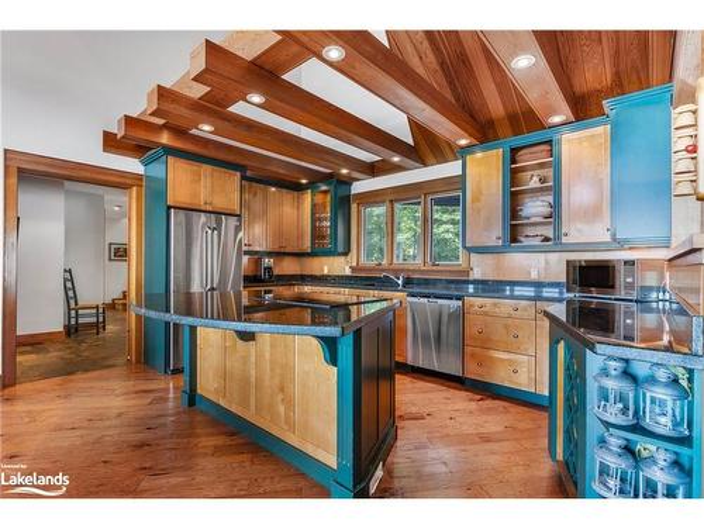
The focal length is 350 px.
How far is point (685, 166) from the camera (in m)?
1.55
